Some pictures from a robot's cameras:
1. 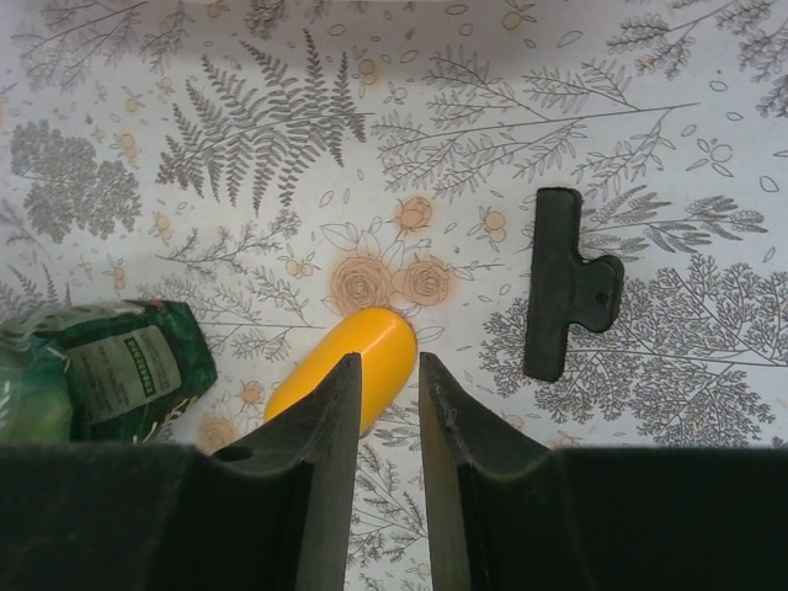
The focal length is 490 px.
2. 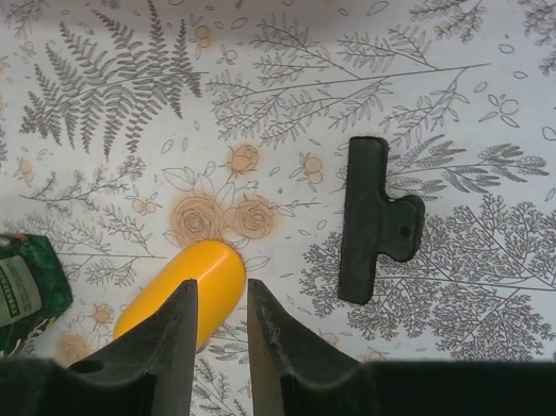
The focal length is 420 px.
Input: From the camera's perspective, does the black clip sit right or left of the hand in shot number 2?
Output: Right.
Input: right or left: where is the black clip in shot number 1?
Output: Right.
